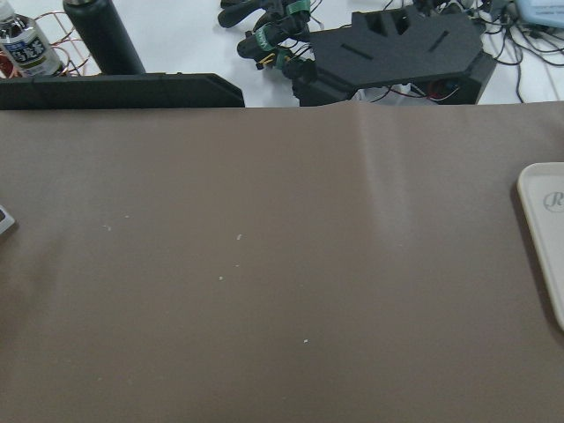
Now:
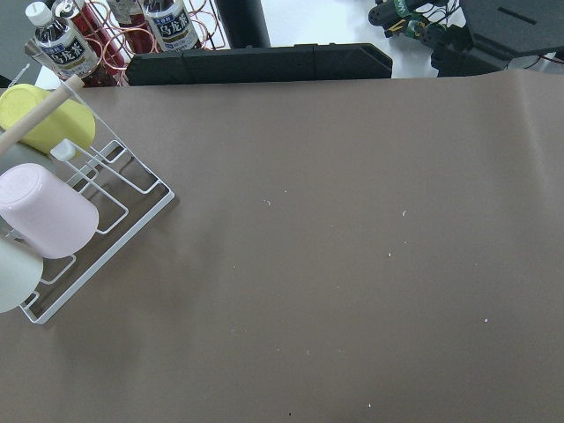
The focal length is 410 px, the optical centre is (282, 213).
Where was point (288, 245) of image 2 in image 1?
[122, 271]
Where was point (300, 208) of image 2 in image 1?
[139, 233]
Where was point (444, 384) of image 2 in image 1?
[258, 407]
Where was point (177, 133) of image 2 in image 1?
[26, 158]
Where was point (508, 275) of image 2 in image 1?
[330, 295]
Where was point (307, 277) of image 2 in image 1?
[137, 303]
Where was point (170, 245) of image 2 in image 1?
[1, 273]
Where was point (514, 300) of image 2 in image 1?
[332, 319]
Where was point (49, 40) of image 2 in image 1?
out of view
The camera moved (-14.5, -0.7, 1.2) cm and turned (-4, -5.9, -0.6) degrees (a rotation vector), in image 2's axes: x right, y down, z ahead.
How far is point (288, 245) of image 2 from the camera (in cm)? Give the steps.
Same point in image 1: (122, 271)
Lens distortion: small
With the camera's turn undone = (122, 271) rotated by (4, 5.9, 0.6) degrees = (169, 239)
Shift in x = 169 - 288 = -119 px
Pixels from centre = 169 - 282 = -113 px
Depth = (focal length * move right - pixels from centre * move ahead) / shift = (410 * (-14.5) - (-113) * 1.2) / (-119) = (-5945 - (-135.6)) / (-119) = -5809.4 / (-119) = 48.8 cm
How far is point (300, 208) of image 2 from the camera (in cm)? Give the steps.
Same point in image 1: (139, 233)
Lens distortion: small
With the camera's turn undone = (139, 233) rotated by (4, 5.9, 0.6) degrees = (185, 203)
Shift in x = 185 - 300 = -115 px
Pixels from centre = 185 - 282 = -97 px
Depth = (focal length * move right - pixels from centre * move ahead) / shift = (410 * (-14.5) - (-97) * 1.2) / (-115) = (-5945 - (-116.4)) / (-115) = -5828.6 / (-115) = 50.7 cm
